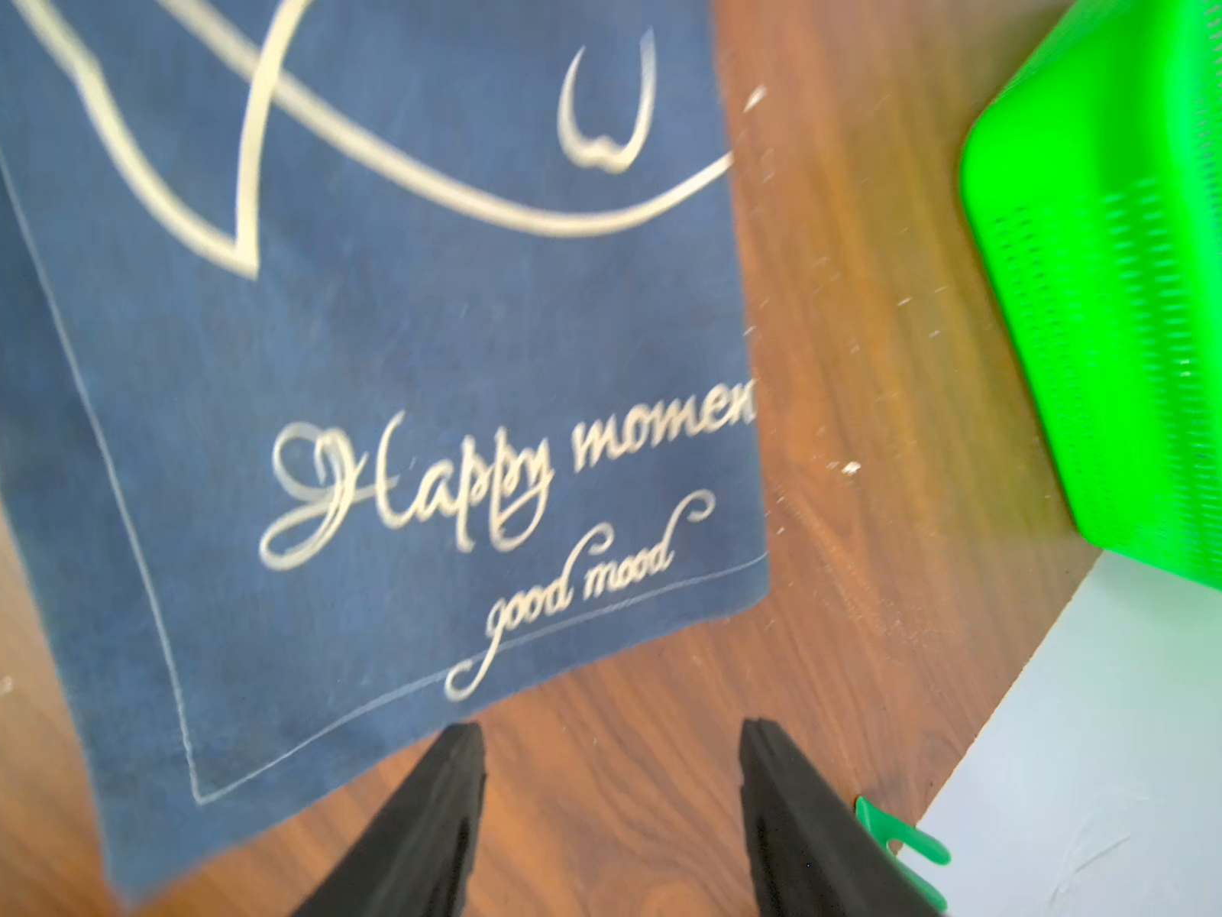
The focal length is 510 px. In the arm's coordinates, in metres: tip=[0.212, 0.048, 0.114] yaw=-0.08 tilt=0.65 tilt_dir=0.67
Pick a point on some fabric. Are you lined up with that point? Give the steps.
Fabric: pixel (326, 259)
Where the gripper would land if it went straight down: (449, 607)
Gap right in the image ≈ -0.037 m
Gap up in the image ≈ 0.099 m
Image right, in the arm's axes = (cos(yaw), sin(yaw)) = (cos(-0.08), sin(-0.08)) = (0.997, -0.080)
Image up, in the arm's axes = (-sin(yaw), cos(yaw)) = (0.080, 0.997)
Move = gap right × image right + gap up × image up = -0.037 × (0.997, -0.080) + 0.099 × (0.080, 0.997) = (-0.029, 0.102) m
Target = tip + move = (0.212, 0.048) + (-0.029, 0.102) = (0.183, 0.150) m
Length of the move = √((-0.029)² + 0.102²) = 0.106 m
Lined up (within 0.02 m)? 0.106 ≥ 0.02, so no
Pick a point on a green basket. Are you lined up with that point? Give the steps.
Green basket: pixel (1130, 170)
Where the gripper would land if it went straight down: (449, 607)
Gap right in the image ≈ 0.259 m
Gap up in the image ≈ 0.160 m
Image right, in the arm's axes = (cos(yaw), sin(yaw)) = (cos(-0.08), sin(-0.08)) = (0.997, -0.080)
Image up, in the arm's axes = (-sin(yaw), cos(yaw)) = (0.080, 0.997)
Move = gap right × image right + gap up × image up = 0.259 × (0.997, -0.080) + 0.160 × (0.080, 0.997) = (0.271, 0.139) m
Target = tip + move = (0.212, 0.048) + (0.271, 0.139) = (0.483, 0.187) m
Length of the move = √(0.271² + 0.139²) = 0.305 m
Lined up (within 0.02 m)? 0.305 ≥ 0.02, so no
